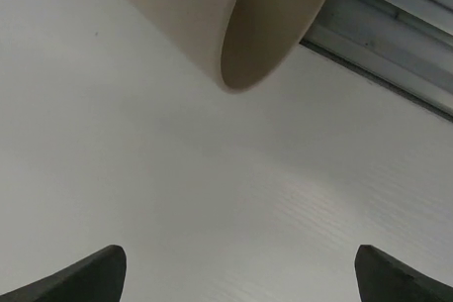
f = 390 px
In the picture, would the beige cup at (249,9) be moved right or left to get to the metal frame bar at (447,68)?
Right.
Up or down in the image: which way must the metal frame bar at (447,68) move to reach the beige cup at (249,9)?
Up.
